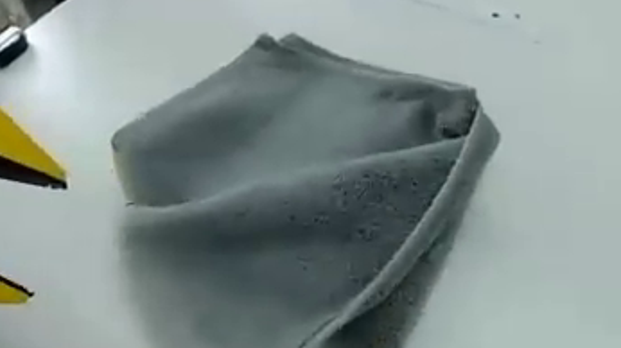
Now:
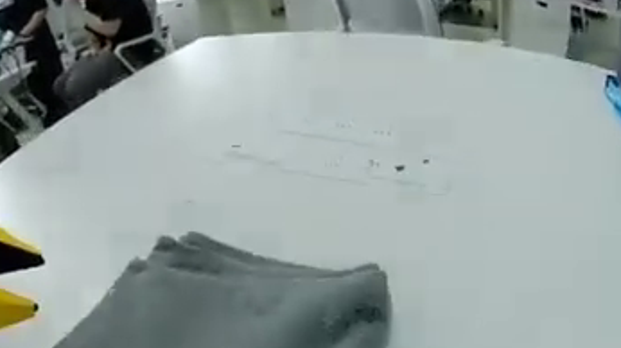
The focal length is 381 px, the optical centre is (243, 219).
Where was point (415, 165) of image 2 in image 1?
[506, 18]
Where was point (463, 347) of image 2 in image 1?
[552, 160]
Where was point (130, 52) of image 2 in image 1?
out of view
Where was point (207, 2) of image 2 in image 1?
out of view
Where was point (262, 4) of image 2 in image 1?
out of view
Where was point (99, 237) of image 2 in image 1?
[203, 35]
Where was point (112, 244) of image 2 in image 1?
[218, 40]
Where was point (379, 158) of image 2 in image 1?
[473, 5]
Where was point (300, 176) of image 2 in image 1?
[402, 4]
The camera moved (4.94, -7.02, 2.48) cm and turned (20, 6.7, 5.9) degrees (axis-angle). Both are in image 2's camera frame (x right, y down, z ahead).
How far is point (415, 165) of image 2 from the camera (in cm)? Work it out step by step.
Same point in image 1: (506, 18)
Lens distortion: too large to triangulate
Depth by eye ≈ 36.8 cm
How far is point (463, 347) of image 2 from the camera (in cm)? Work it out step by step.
Same point in image 1: (552, 160)
Lens distortion: too large to triangulate
Depth by eye ≈ 20.9 cm
